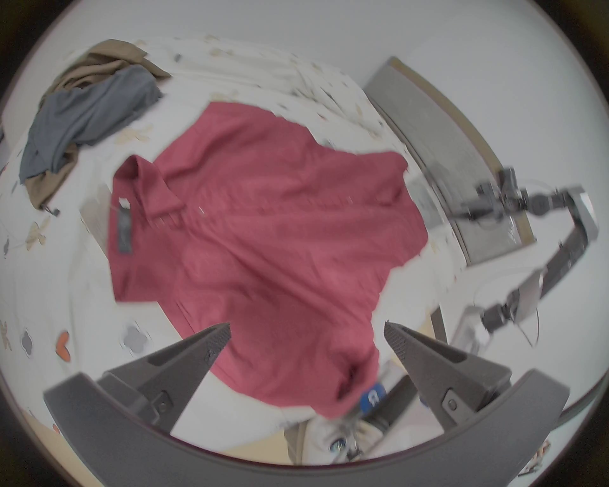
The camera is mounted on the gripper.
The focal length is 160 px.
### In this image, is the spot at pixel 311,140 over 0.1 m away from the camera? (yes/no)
Yes.

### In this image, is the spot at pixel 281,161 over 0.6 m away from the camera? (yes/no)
No.

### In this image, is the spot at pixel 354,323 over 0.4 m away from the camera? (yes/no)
No.

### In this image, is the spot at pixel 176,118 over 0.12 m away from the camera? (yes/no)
Yes.

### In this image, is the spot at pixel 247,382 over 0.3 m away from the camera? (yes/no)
No.

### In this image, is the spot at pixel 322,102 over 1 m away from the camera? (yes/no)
No.

